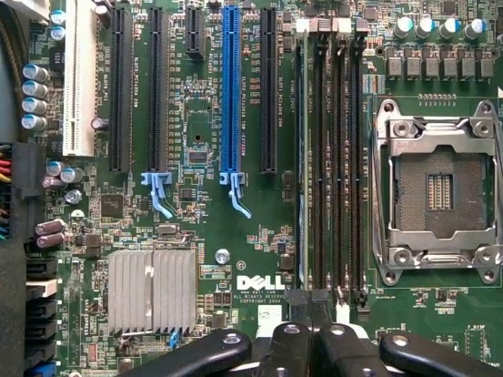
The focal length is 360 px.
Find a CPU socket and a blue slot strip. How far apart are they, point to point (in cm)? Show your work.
CPU socket: at (443, 212), depth: about 20.0 cm
Blue slot strip: at (231, 176), depth: about 18.9 cm
Difference across the image: about 11.9 cm
Depth difference = 20.0 - 18.9 = 1.1 cm
Total distance = sqrt(difference across the image^2 + depth difference^2) = sqrt(11.9^2 + 1.1^2) = 12.0 cm
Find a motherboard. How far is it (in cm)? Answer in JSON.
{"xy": [266, 121], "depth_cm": 19.8}
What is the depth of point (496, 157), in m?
0.200
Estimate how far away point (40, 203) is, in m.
0.194
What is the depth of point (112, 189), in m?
0.200
